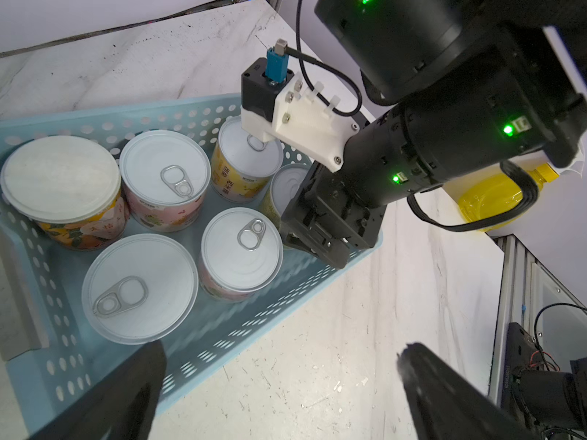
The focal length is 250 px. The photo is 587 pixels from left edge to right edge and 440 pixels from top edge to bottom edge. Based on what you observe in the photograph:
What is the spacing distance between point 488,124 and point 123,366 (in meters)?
0.18

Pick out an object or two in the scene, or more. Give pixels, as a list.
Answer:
- light blue basket (226, 335)

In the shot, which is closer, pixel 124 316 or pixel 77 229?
pixel 124 316

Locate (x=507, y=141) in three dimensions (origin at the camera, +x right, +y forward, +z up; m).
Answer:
(0.109, 0.128, 0.037)

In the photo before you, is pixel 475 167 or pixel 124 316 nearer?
pixel 475 167

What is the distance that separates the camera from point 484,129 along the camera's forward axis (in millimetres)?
130

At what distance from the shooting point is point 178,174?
0.23 m

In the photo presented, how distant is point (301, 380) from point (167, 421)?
130 mm

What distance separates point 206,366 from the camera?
16.7 cm

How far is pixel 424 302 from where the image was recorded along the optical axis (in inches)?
15.15

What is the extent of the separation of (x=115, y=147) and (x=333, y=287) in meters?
0.28

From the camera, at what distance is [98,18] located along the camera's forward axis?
0.30 meters

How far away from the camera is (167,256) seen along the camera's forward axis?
19.7 cm

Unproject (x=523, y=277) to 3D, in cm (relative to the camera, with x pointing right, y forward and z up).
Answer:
(47.5, 52.6, -11.2)

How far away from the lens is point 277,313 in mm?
203

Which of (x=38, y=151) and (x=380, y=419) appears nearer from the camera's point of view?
(x=38, y=151)

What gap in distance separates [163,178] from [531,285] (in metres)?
0.70

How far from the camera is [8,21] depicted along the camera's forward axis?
0.24 metres
